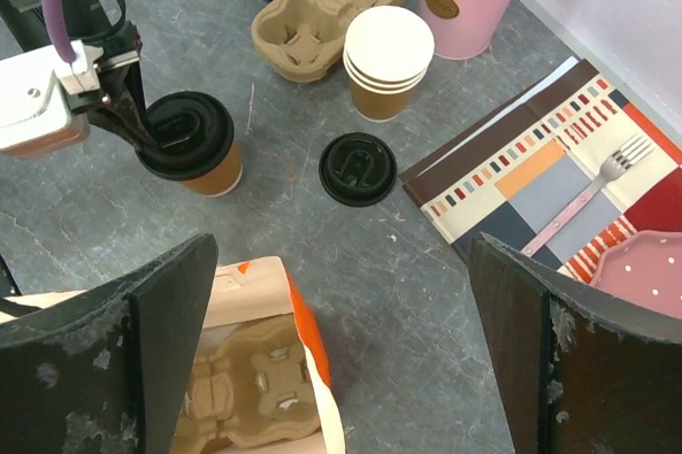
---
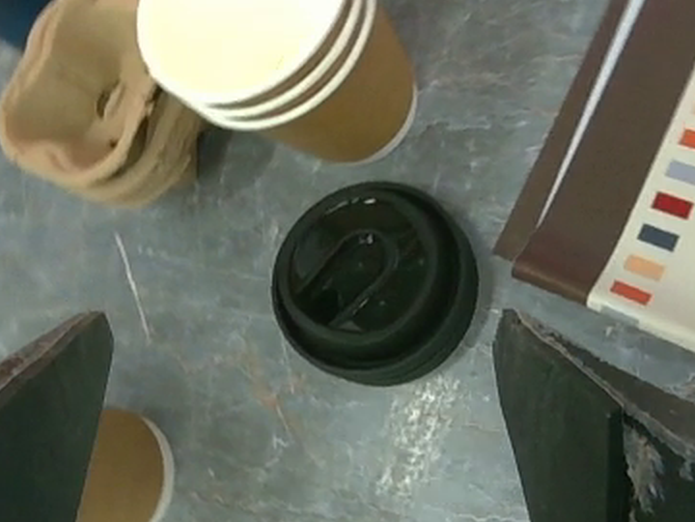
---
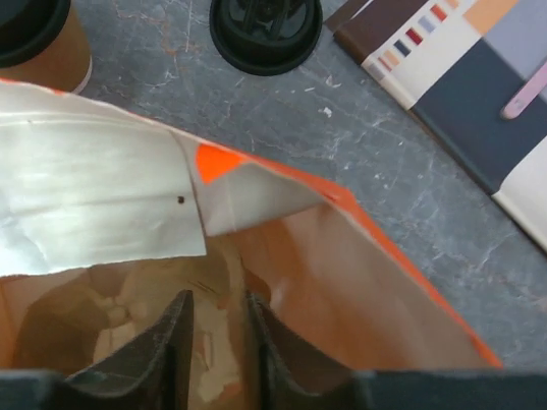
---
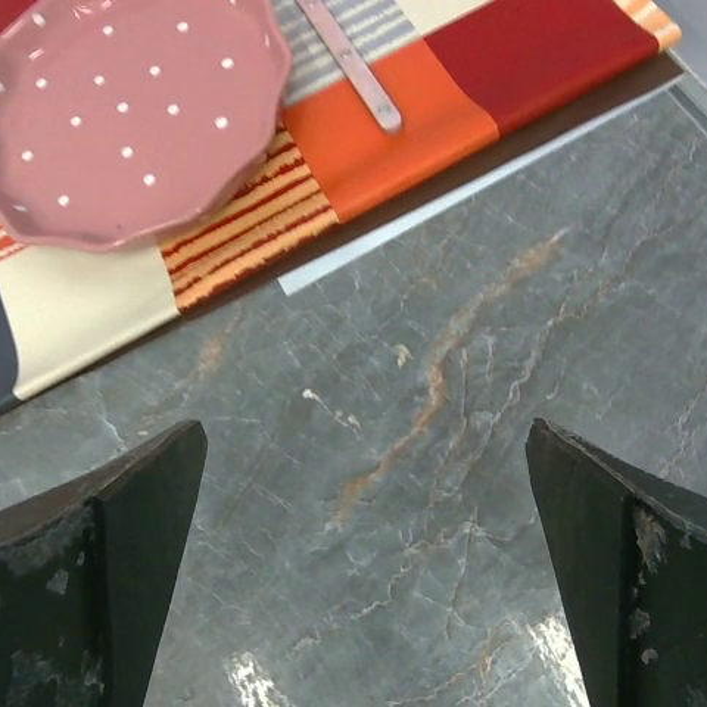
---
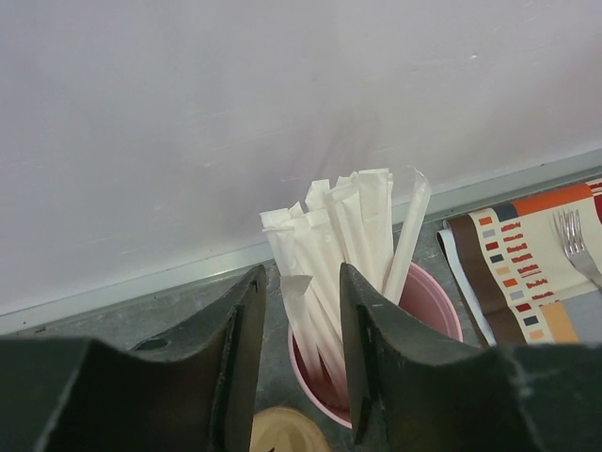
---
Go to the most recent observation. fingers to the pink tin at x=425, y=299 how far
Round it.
12 centimeters
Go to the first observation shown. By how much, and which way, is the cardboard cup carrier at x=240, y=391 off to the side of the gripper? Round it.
10 centimeters to the left
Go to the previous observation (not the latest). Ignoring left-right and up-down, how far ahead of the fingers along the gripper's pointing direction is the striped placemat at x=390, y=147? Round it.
20 centimeters
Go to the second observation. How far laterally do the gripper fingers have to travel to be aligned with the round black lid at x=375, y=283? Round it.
3 centimeters to the right
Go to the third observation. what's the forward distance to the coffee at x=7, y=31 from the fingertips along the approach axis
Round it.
15 centimeters
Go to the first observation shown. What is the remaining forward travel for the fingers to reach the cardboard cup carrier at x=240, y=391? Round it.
4 centimeters
